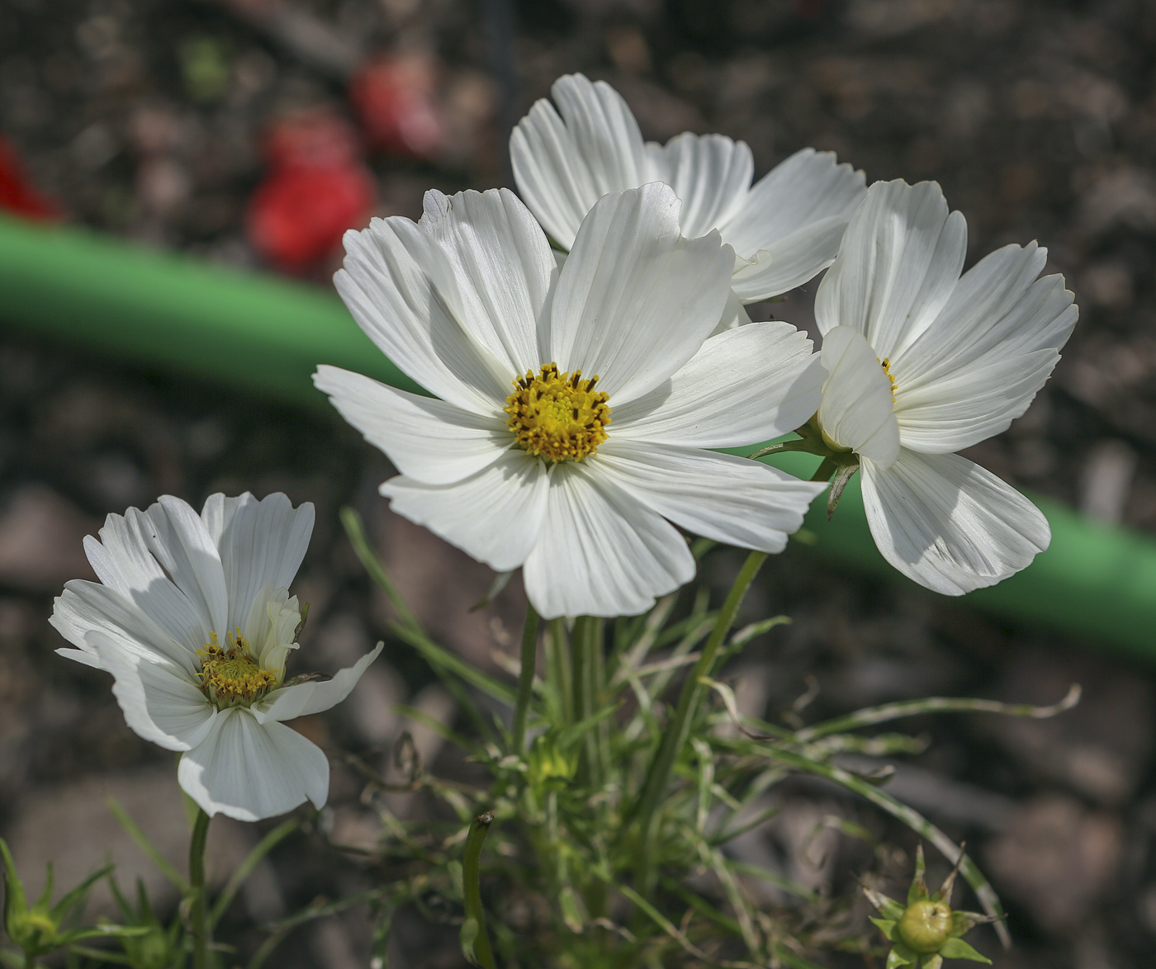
From one end to the other, the ribbed white petal at (713,492) is roughly 0.029 m.
The green stem at (687,714) and the yellow disc floret at (557,413) sit about 0.051 m from each other.
The real width of the yellow disc floret at (557,413) is roughly 0.015 m.
The width across the white cosmos flower at (571,395) works out to 0.071 m.
The green stem at (687,714) has a width of 0.003 m.
